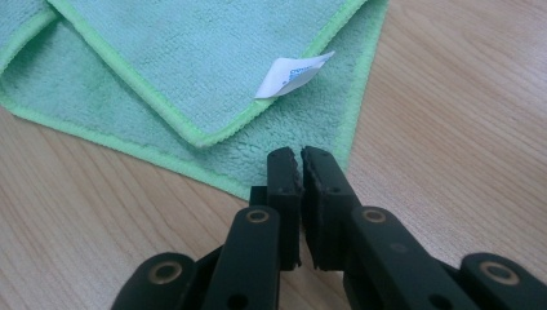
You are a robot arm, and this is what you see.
Looking at this photo, what's the depth of the green cloth located at (195, 66)? Use m.
0.131 metres
Kindly provide the distance between the small white label located at (293, 72) and the green cloth located at (195, 66). Use m.
0.048 metres
Which is farther from the spot the photo was taken from, the surface at (35, 256) or the surface at (130, 27)?
the surface at (130, 27)
Estimate, in the real 3D scene, the distance from the surface at (87, 243) to the surface at (35, 256). Use m.
0.022 metres
Need depth of the small white label located at (293, 72) from the camera. Use m.
0.114 metres
Which of the surface at (87, 243) and the surface at (432, 16) is at the greater distance from the camera?
the surface at (432, 16)
